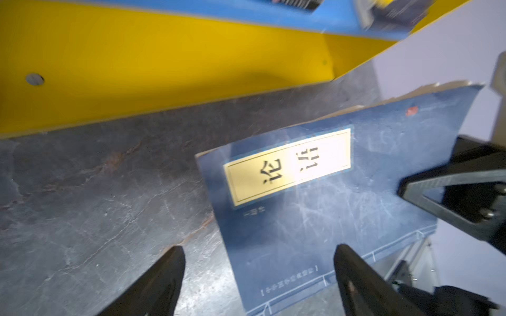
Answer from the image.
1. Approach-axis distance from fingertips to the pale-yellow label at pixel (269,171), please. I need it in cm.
~3.4 cm
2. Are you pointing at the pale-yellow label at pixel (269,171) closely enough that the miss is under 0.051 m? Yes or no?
Yes
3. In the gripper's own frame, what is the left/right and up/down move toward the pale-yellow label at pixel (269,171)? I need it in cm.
Right 0.9 cm / up 2.9 cm
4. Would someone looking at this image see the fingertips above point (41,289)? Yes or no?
Yes
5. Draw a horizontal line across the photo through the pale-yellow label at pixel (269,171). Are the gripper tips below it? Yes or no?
Yes
